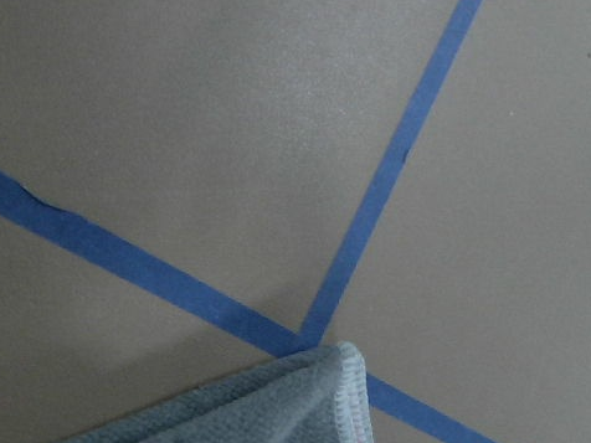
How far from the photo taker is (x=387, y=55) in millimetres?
214

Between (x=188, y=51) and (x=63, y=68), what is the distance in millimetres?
37

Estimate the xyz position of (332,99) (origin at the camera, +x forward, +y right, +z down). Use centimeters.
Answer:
(20.4, 1.3, -4.3)

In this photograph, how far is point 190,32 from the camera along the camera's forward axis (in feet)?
0.586

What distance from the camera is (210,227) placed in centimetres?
18.4

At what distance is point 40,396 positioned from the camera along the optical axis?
16.3 cm

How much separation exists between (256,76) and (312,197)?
0.148 feet

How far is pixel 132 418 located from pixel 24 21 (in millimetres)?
116

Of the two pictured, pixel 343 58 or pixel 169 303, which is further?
pixel 343 58

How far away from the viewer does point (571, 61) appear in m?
0.264

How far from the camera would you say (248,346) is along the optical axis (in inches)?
7.58

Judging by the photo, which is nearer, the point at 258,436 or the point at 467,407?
the point at 258,436

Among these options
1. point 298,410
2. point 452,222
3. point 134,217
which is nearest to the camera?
point 134,217

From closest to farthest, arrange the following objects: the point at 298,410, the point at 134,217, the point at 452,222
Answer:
the point at 134,217 < the point at 298,410 < the point at 452,222

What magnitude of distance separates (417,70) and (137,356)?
0.475 ft

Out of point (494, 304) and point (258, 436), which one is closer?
point (258, 436)

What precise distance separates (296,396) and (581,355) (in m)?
0.161

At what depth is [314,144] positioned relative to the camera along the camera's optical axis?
20.1 centimetres

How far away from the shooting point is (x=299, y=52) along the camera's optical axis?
0.197m

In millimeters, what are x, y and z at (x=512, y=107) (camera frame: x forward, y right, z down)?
(247, 94, -50)

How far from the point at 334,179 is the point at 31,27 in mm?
104

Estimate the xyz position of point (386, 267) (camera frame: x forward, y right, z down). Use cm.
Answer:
(21.8, 3.5, 1.8)

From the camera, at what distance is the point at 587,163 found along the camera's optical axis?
0.273 meters
